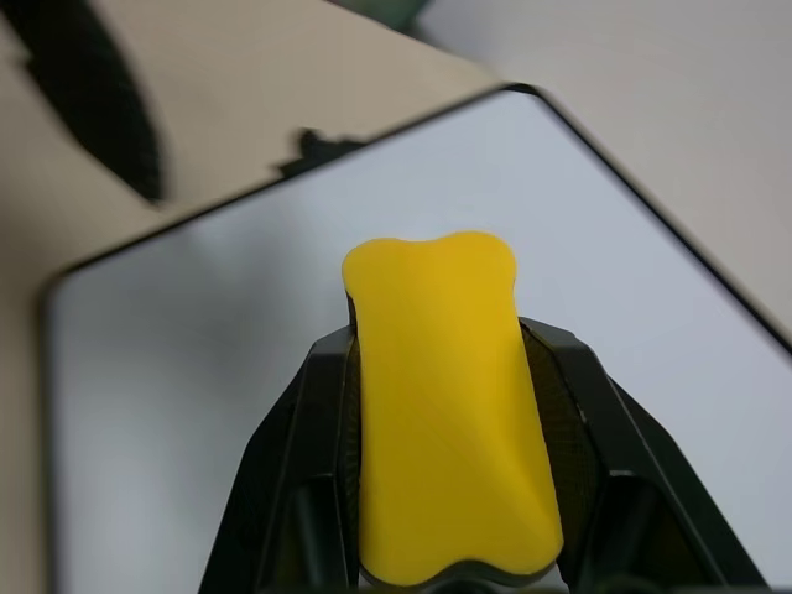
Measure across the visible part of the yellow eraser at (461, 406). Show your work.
Real size ≈ 2.9 cm
Opposite edges: (362, 415), (535, 400)
Size in the image = √((535 - 362)² + (415 - 400)²) = 174 px
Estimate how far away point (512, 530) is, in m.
0.07
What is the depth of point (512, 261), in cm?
10.0
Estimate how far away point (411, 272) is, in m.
0.10
